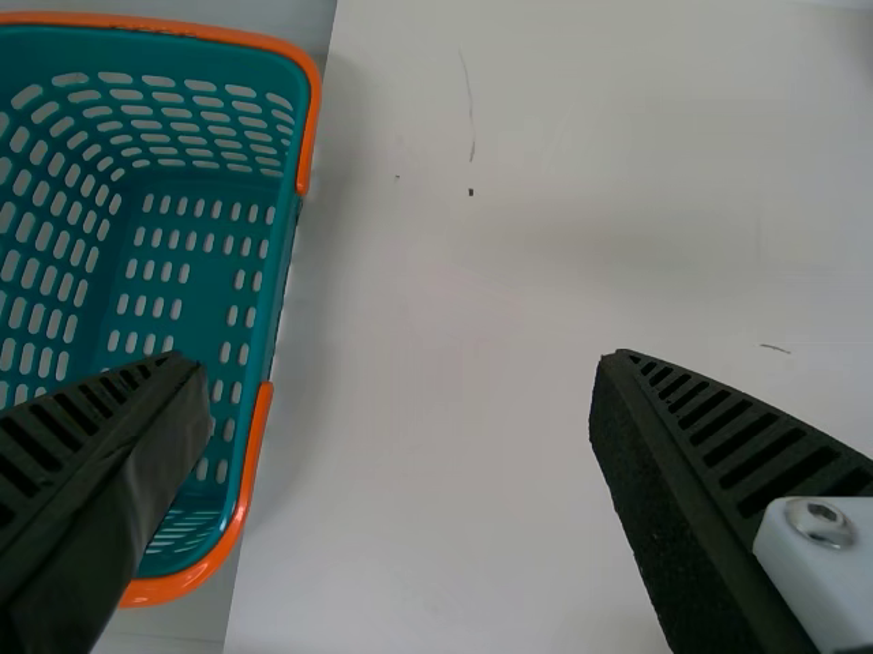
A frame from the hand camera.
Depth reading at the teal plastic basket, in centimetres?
Roughly 54.2 cm.

